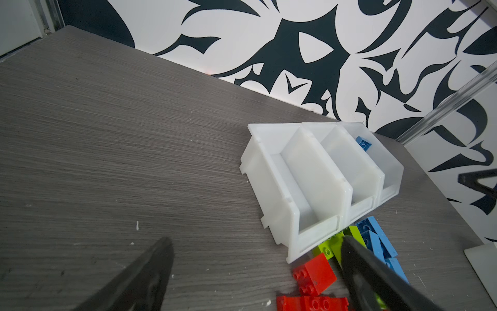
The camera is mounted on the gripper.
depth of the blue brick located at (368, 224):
32.1cm
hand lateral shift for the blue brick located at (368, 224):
right by 21.2cm
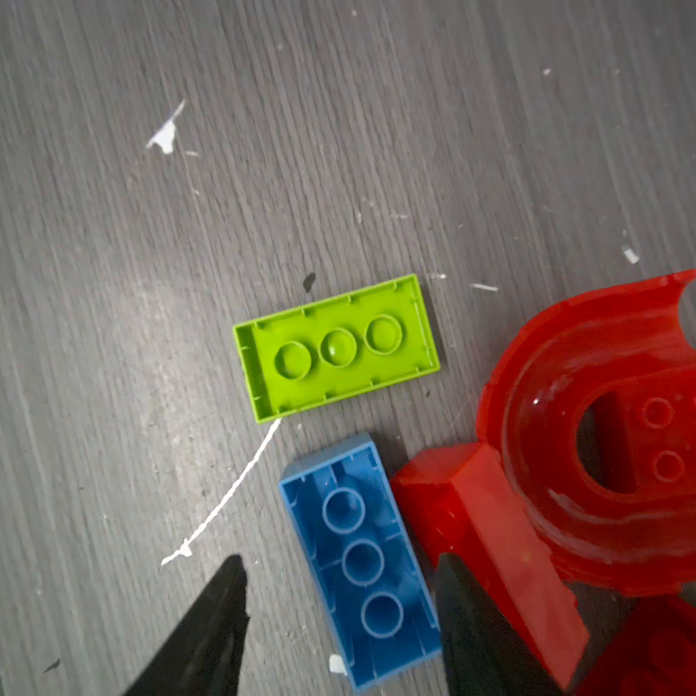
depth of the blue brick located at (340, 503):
12.8cm
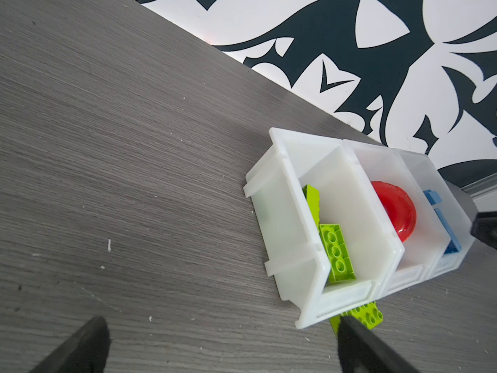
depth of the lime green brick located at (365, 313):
27.2cm
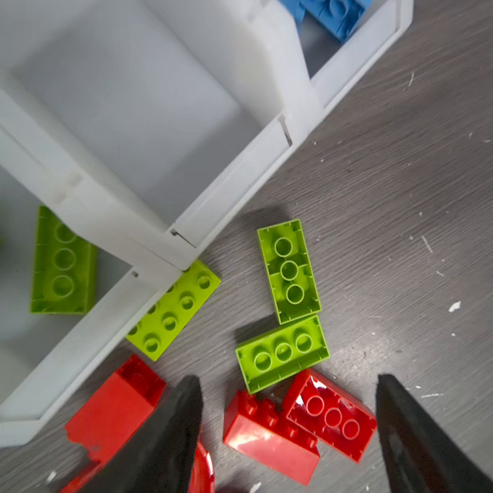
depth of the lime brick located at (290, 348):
20.0cm
